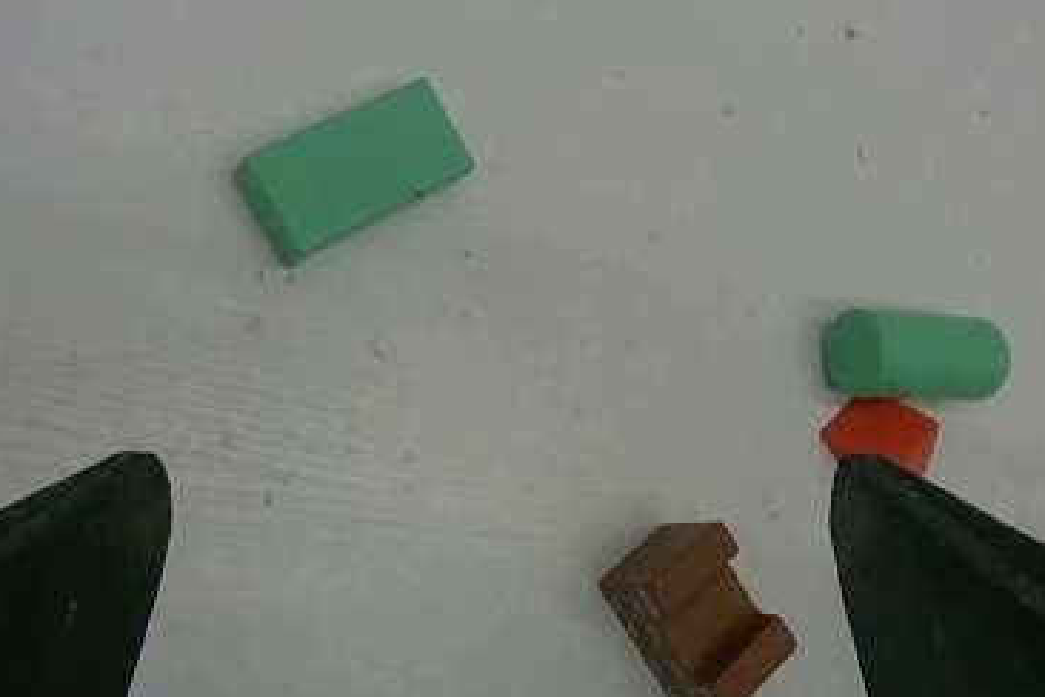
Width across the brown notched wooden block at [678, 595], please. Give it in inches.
1.3 in.
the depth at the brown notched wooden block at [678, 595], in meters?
0.306 m.
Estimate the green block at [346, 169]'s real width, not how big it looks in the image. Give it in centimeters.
2.9 cm.
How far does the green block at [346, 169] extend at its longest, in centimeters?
6.0 cm.
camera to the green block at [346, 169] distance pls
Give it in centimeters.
29.6 cm.
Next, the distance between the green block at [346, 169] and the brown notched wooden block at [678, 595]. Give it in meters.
0.146 m.
